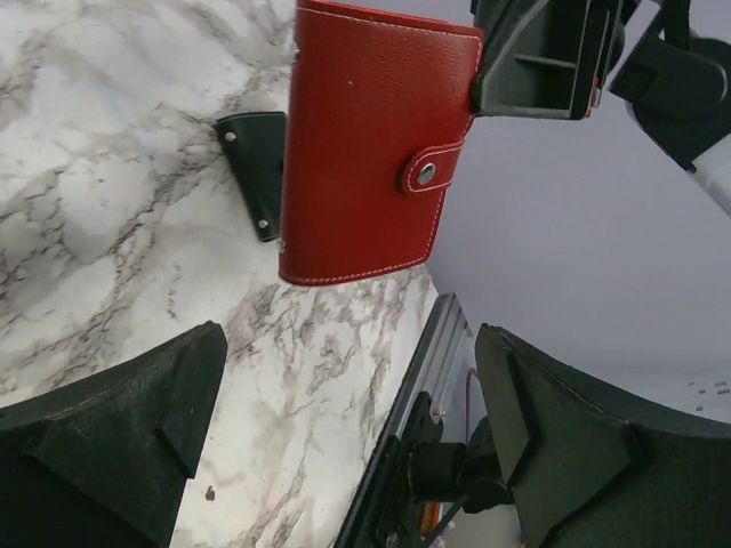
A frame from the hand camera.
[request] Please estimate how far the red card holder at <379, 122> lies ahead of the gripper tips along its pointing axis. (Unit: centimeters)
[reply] about 6.2 cm
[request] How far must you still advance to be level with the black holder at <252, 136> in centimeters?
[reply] about 24.7 cm
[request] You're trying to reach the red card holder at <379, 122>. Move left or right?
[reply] right
